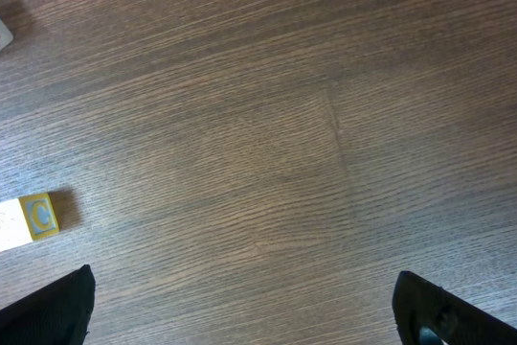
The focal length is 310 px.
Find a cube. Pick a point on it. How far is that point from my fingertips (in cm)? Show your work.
Where the fingertips would meet: at (243, 285), depth ~ 9.5 cm
Cube: at (15, 221), depth ~ 19.3 cm
Forward = object depth - fingertip depth = 19.3 - 9.5 = 9.8 cm
Right of the fingertips ~ -14.3 cm
Down from the fingertips ~ -0.3 cm
Straight-line distance = sqrt(forward**2 + right**2 + down**2) = sqrt(9.8**2 + (-14.3)**2 + (-0.3)**2) = 17.3 cm
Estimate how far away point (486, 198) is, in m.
0.22
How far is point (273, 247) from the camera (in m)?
0.22
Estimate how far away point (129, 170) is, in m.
0.22
